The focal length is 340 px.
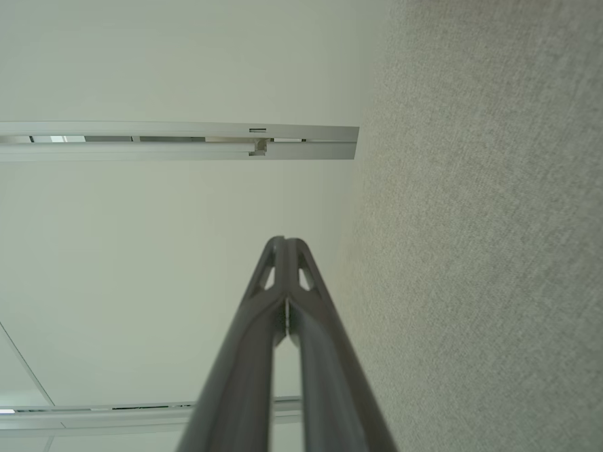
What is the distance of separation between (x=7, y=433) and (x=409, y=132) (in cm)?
142.2

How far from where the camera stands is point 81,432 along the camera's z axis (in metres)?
0.98

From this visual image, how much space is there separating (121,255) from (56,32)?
431 mm

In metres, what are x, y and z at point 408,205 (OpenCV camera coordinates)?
(0.084, -0.016, 0.271)

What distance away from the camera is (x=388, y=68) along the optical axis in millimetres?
306

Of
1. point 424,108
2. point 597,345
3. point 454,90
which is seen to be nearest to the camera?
point 597,345

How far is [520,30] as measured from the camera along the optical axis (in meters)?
0.16

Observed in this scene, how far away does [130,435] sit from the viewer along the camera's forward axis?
0.99 metres

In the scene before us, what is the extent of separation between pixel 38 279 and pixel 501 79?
2.984 ft

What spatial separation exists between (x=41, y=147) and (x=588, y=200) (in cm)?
73.7

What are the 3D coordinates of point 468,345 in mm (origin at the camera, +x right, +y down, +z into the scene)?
(96, 69, 201)

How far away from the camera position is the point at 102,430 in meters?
0.99

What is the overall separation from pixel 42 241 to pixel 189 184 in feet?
1.15

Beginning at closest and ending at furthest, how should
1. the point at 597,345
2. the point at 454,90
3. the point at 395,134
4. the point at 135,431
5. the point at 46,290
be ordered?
the point at 597,345
the point at 454,90
the point at 395,134
the point at 46,290
the point at 135,431

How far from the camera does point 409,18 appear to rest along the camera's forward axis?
269 mm

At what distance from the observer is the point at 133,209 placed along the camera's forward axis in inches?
25.56

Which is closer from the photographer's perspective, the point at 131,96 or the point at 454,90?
the point at 454,90

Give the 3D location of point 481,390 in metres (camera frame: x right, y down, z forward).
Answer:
(0.099, 0.091, 0.192)

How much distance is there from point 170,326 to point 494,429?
78.4 cm

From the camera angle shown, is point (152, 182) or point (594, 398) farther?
point (152, 182)

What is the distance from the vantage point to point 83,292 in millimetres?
746

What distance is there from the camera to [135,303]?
0.78 meters

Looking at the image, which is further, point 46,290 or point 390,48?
point 46,290
